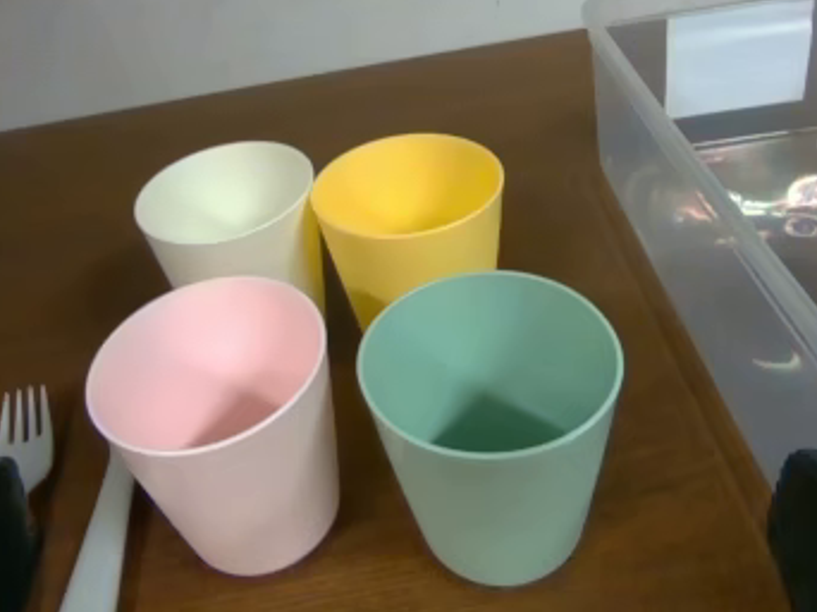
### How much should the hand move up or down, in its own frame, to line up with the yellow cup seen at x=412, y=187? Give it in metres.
The gripper should go 0.067 metres down.

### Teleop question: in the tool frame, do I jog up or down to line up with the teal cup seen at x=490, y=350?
It's down.

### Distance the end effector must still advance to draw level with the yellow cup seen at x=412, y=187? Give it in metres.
0.248 metres more.

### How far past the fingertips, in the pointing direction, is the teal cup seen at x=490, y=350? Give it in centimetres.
15.2 centimetres more.

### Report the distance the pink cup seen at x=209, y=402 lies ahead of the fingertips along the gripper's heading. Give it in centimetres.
About 15.8 centimetres along the axis.

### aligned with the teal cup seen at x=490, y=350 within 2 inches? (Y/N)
N

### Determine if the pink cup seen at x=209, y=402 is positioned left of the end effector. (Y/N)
Y

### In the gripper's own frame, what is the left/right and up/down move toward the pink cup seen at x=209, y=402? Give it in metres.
Move 0.075 metres left and 0.115 metres down.

